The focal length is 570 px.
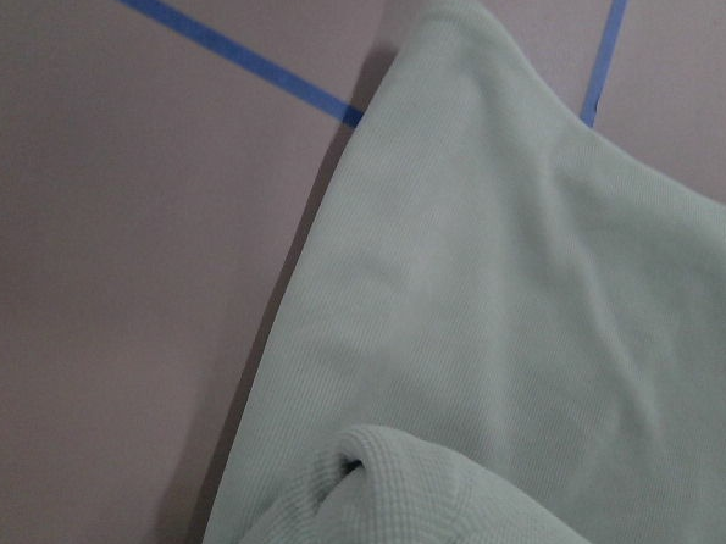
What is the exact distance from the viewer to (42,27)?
24.5 centimetres

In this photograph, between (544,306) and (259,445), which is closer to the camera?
(259,445)

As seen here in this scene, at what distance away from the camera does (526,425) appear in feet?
0.946

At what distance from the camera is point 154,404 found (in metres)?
0.239

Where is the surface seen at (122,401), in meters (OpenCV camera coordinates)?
(-0.100, 0.054, 0.236)

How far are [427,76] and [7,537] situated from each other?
276mm

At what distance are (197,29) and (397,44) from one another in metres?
0.101

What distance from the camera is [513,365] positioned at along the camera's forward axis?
0.290 m

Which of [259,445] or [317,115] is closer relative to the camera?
[259,445]

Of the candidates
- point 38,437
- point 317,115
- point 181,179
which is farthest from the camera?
point 317,115

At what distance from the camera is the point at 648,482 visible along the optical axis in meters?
0.309

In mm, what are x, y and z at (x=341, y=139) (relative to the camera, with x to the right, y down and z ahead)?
(-11, -66, 282)

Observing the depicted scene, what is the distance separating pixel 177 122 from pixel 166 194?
34 millimetres

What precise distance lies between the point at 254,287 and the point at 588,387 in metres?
0.184

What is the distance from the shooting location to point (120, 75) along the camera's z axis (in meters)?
0.253

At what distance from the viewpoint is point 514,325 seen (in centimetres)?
29.4

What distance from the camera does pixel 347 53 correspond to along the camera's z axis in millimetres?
289

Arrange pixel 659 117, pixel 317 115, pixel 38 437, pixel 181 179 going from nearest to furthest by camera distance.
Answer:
1. pixel 38 437
2. pixel 181 179
3. pixel 317 115
4. pixel 659 117

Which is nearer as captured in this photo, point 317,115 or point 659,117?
point 317,115

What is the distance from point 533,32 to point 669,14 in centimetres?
11.1

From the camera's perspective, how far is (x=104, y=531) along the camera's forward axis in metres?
0.227

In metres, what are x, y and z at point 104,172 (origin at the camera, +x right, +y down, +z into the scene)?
(-0.111, -0.043, 0.244)

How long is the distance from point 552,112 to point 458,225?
9.2cm
